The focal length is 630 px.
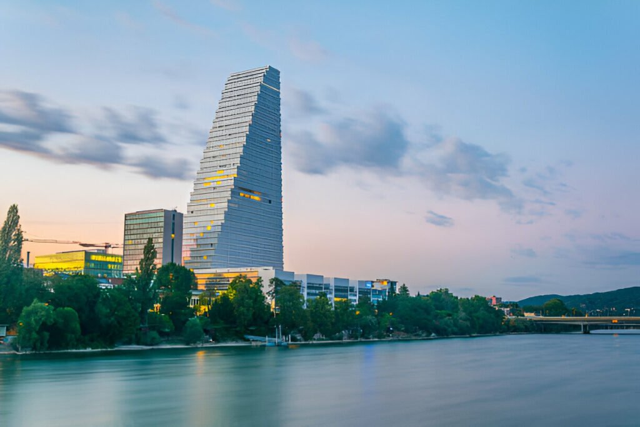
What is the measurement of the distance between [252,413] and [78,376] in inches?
1233

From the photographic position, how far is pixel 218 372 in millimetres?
75688

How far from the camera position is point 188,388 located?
60531mm

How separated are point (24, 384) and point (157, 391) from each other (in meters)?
13.4

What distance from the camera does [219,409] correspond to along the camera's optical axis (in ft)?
159

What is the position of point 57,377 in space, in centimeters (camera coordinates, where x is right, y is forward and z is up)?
(-2784, 6644, -1745)

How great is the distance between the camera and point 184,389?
196ft

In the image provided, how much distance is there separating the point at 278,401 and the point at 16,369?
3751cm

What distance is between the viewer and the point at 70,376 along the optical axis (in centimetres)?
6838

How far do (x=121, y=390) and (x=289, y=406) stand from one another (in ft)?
58.9

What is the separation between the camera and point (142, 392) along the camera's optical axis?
57.0 metres

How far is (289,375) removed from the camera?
2936 inches

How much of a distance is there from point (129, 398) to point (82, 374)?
20.9 meters

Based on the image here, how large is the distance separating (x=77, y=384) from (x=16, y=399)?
10618 mm

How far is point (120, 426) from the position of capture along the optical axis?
1645 inches

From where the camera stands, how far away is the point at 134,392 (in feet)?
188

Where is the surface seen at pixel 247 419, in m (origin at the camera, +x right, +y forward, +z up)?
(-5.16, 44.38, -14.58)

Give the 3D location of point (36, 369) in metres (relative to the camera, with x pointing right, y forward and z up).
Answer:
(-33.41, 73.75, -18.34)
